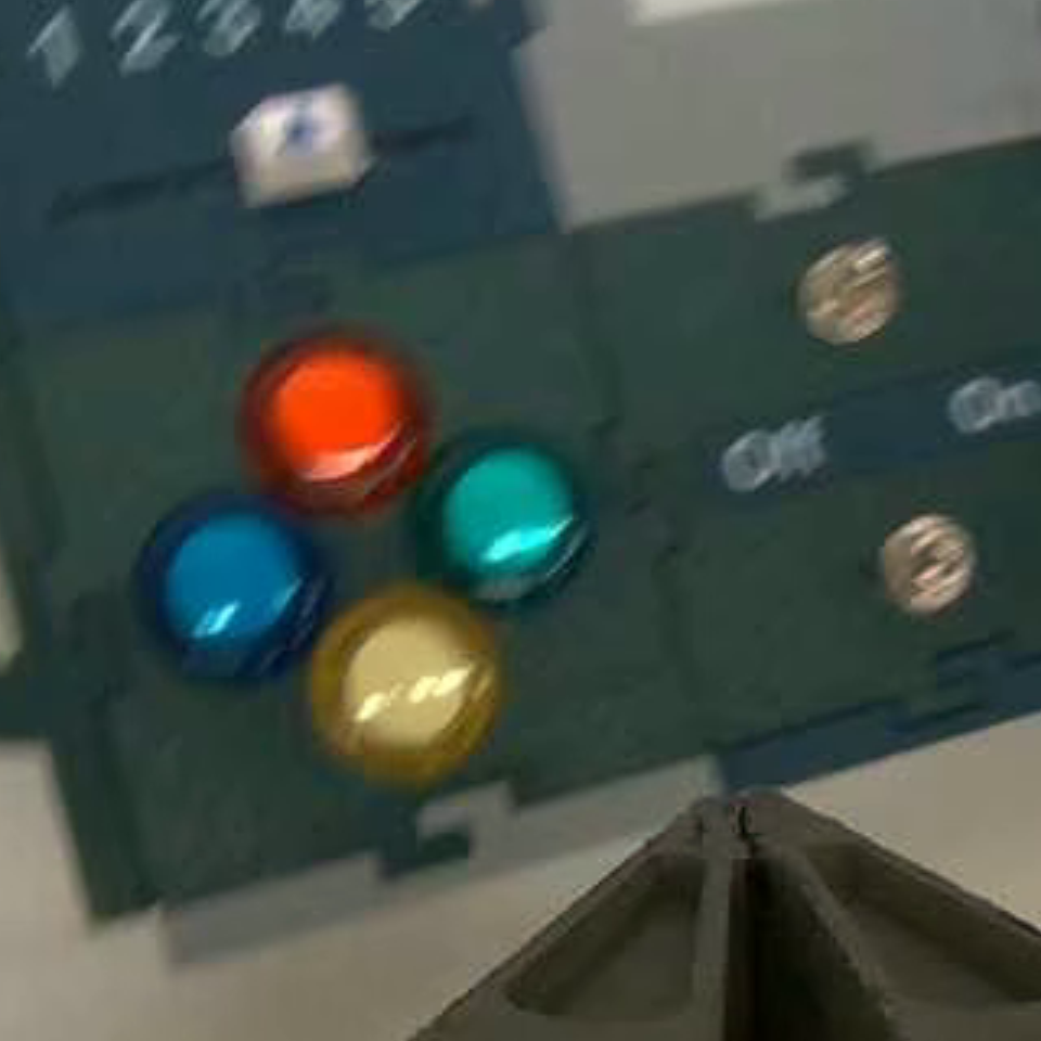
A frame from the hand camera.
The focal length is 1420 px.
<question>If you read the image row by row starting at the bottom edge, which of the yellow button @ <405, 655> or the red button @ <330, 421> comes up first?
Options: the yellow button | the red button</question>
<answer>the yellow button</answer>
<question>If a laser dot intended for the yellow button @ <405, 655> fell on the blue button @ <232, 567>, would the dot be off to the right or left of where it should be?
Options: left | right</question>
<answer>left</answer>
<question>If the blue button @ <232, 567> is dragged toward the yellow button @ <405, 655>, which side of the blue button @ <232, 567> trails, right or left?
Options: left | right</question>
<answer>left</answer>
